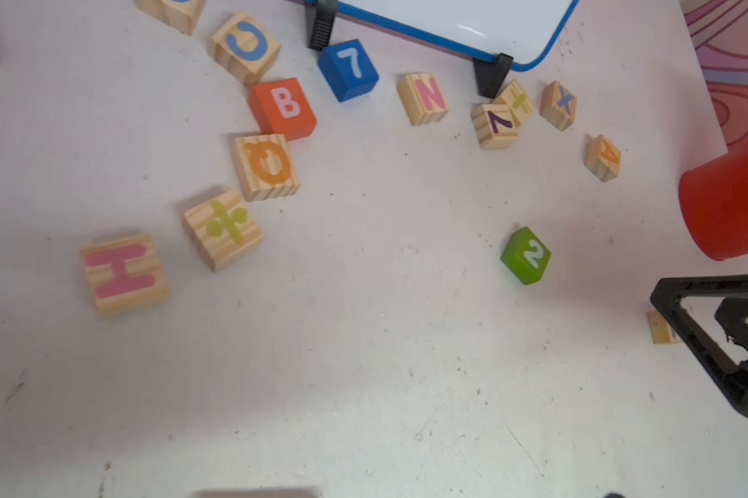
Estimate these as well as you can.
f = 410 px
(1) Which way, right or left in the camera view, would the green cube at (523, 255) need to slide to close the horizontal gap with the blue cube at (346, 67)?
A. left B. right
Solution: A. left
(2) Told to pick the object farther right in the photo, which should the robot choose: the blue cube at (346, 67) or the block at (124, 268)?
A. the blue cube B. the block
Solution: A. the blue cube
(3) Scanning the image from left to right, is the green cube at (523, 255) passed before the block at (124, 268)?
A. no B. yes
Solution: A. no
(4) If objects in the photo were listed from top to bottom, which of the blue cube at (346, 67) or the block at (124, 268) would come earlier?
A. the blue cube B. the block
Solution: A. the blue cube
